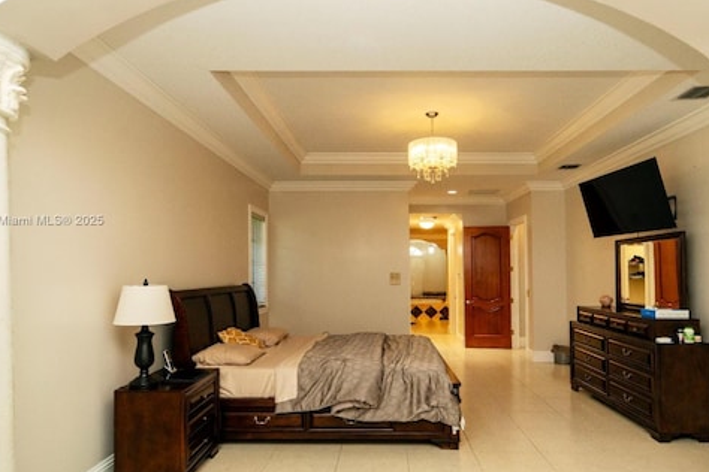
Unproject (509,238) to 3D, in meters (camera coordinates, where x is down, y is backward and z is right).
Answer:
(0.04, -9.01, 2.72)

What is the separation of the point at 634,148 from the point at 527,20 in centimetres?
331

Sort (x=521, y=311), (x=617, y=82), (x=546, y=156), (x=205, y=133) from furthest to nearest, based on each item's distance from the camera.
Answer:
1. (x=521, y=311)
2. (x=546, y=156)
3. (x=205, y=133)
4. (x=617, y=82)

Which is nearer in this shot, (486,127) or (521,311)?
(486,127)

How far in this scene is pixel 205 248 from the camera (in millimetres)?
5012

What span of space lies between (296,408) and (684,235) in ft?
11.6

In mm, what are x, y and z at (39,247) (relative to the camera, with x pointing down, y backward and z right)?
(54, -2793, -1596)

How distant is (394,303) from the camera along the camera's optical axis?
24.9 feet

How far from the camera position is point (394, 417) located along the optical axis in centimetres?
395

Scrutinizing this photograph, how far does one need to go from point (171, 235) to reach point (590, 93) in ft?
12.0

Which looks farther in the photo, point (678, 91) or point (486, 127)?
point (486, 127)

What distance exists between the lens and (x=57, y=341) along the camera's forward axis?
290 cm

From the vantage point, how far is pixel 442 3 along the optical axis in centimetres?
250

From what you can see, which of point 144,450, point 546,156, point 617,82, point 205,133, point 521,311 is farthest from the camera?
point 521,311

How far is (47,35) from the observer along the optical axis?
1.99 metres

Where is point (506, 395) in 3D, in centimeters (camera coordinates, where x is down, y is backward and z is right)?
(170, -557, 163)

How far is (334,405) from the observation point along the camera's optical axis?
4.02 metres

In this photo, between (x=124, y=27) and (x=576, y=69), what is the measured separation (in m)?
2.63

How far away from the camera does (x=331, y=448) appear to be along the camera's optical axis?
4.00 m

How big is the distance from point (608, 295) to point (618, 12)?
4.24m

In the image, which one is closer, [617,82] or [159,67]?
[159,67]

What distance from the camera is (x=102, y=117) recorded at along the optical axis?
3.30m

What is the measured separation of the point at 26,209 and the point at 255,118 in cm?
219
